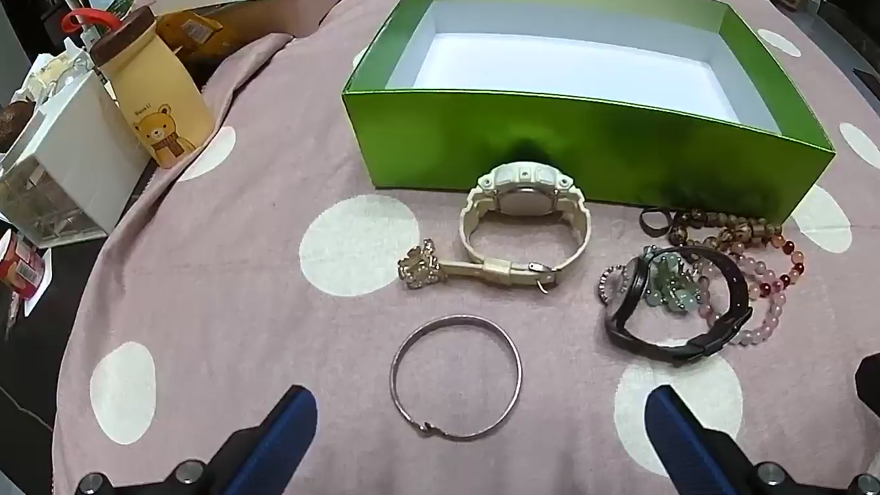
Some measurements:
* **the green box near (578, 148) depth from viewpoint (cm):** 19.5
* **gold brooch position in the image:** (420, 266)
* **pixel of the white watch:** (521, 203)
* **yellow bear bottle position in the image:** (156, 98)
